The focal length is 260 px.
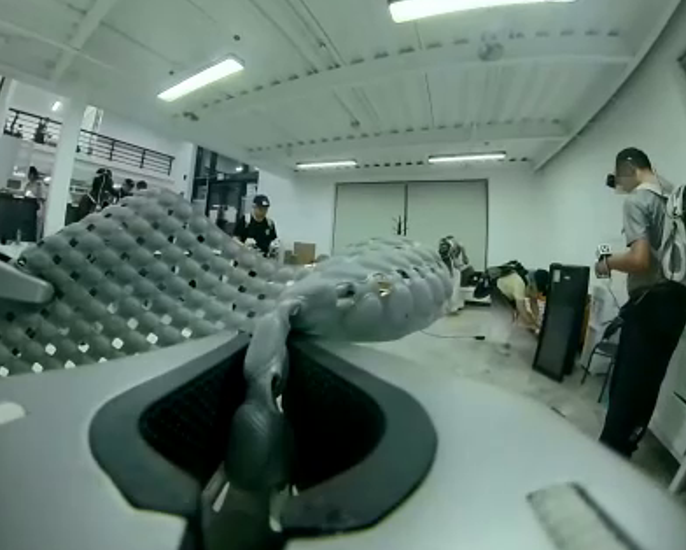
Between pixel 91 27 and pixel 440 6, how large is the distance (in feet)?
8.030

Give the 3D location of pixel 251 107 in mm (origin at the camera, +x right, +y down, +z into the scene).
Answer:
(-974, -1870, 2432)

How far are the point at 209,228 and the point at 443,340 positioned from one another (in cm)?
351.4

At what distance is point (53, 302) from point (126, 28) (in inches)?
104.18

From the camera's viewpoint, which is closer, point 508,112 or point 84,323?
point 84,323

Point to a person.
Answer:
(643, 288)

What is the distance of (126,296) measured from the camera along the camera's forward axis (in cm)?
23.1

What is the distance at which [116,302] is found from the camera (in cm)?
22.2

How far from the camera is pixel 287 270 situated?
1.244 ft

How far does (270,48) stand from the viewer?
167.8 centimetres

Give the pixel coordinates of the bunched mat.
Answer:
(282, 295)

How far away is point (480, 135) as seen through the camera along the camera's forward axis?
3.274 metres

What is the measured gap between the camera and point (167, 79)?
1908 mm

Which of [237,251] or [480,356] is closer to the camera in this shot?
[237,251]

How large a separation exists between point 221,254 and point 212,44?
2.449 metres

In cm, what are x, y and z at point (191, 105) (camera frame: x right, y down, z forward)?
(-192.3, -217.7, 256.7)

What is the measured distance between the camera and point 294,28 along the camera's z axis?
4.838 feet

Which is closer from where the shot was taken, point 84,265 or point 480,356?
point 84,265

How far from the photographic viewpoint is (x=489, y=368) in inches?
103.82
